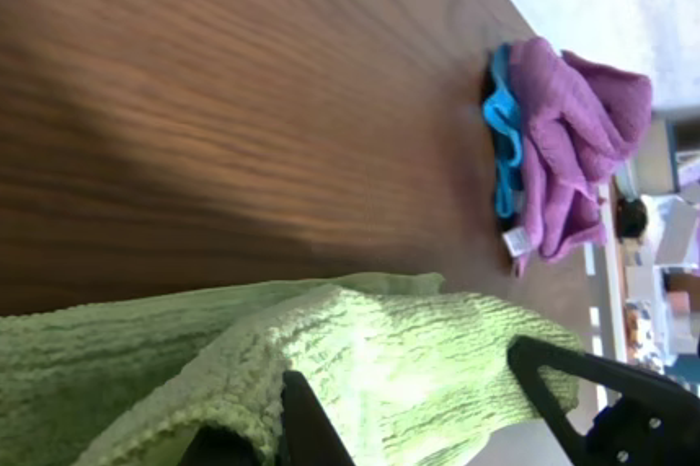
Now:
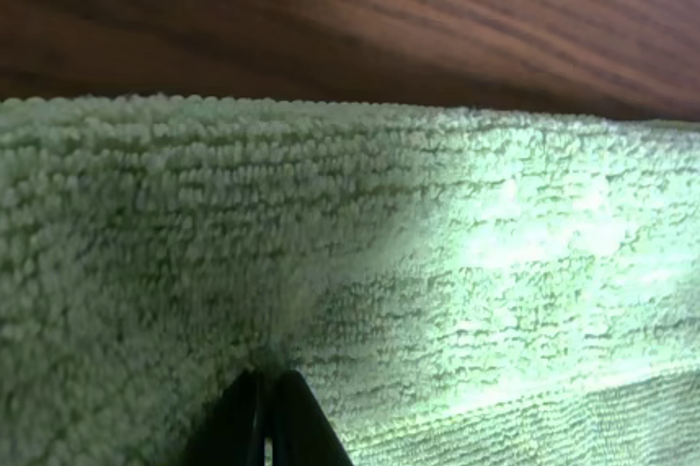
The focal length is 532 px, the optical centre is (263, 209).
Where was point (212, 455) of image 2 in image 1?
on the gripper
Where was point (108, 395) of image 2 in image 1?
out of view
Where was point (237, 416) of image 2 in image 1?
on the gripper
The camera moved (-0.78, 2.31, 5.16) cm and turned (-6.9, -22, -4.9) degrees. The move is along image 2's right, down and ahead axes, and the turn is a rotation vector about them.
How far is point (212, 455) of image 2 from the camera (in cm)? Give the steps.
Match in image 1: it moves with the camera, so can't triangulate
Depth ≈ 6.3 cm
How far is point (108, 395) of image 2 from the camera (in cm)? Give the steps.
Match in image 1: out of view, so can't triangulate
Depth ≈ 8.3 cm
